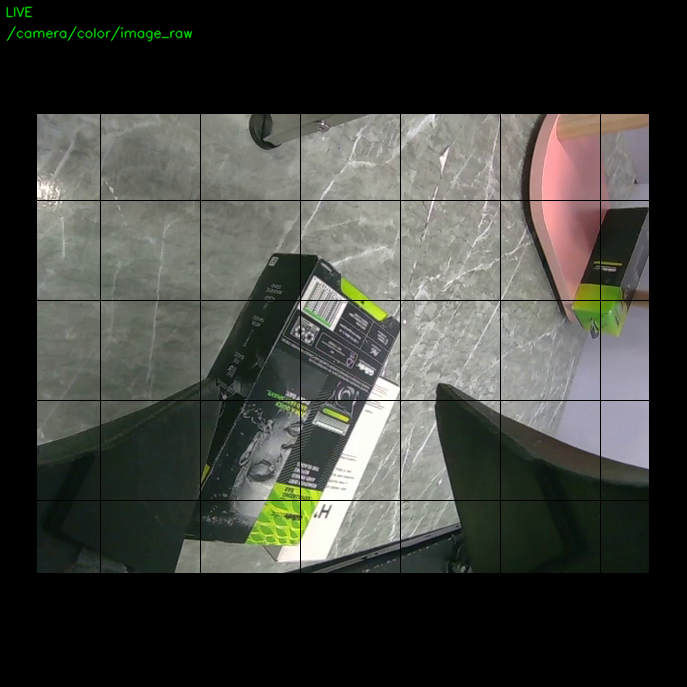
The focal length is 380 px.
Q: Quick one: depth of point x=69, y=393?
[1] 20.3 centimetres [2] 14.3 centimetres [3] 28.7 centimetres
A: 1
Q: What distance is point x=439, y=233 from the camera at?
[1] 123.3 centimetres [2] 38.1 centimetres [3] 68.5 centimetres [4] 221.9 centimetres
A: 2
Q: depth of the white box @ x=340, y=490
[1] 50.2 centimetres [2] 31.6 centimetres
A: 2
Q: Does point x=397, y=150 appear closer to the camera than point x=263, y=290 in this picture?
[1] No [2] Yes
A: 1
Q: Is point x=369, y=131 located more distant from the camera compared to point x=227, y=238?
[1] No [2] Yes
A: 2
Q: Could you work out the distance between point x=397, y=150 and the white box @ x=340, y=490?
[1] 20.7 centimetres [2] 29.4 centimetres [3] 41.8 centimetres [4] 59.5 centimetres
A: 2
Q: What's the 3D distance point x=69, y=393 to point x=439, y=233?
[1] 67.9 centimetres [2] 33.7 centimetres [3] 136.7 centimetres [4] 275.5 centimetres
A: 2
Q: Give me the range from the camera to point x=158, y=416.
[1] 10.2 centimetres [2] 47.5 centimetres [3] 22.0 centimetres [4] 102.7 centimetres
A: 1
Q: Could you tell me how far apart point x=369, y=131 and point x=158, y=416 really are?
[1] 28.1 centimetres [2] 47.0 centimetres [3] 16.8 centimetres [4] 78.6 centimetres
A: 1
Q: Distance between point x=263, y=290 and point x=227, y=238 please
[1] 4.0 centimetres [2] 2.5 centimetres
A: 1
